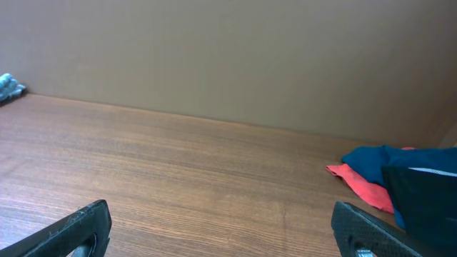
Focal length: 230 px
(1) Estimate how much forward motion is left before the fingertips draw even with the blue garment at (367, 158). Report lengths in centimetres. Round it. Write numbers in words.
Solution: thirty-one centimetres
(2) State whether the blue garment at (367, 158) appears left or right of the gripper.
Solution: right
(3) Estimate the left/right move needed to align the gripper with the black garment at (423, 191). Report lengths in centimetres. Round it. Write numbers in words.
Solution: right: thirty centimetres
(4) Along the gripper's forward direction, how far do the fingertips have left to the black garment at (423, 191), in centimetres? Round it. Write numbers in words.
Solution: twenty-one centimetres
